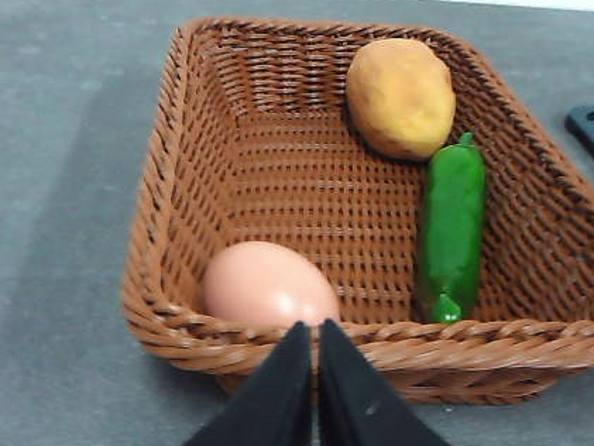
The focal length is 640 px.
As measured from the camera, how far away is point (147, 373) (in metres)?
0.260

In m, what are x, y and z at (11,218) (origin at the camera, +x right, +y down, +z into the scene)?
(-0.145, -0.003, 0.333)

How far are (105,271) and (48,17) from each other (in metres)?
0.350

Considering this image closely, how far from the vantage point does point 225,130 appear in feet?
1.263

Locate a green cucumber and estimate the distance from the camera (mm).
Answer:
[452,227], 295 mm

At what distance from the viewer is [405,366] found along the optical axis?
0.202 metres

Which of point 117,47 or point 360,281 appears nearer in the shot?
point 360,281

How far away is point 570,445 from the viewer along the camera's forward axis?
0.817 ft

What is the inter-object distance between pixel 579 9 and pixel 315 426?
0.730 m

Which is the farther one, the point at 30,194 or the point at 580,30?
the point at 580,30

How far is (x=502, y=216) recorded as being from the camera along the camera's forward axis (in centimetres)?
31.6

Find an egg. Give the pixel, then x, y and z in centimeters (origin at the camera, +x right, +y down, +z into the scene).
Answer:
(265, 284), at (-1.1, 2.2, 23.7)

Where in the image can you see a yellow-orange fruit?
(399, 99)

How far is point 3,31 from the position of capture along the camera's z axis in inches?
20.80

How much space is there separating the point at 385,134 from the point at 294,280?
0.154 meters

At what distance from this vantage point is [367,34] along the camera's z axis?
0.423 metres

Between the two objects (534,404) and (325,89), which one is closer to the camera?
(534,404)

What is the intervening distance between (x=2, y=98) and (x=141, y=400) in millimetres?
277

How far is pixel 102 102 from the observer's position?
0.442m

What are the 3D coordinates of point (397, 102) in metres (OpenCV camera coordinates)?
(0.057, -0.069, 0.359)
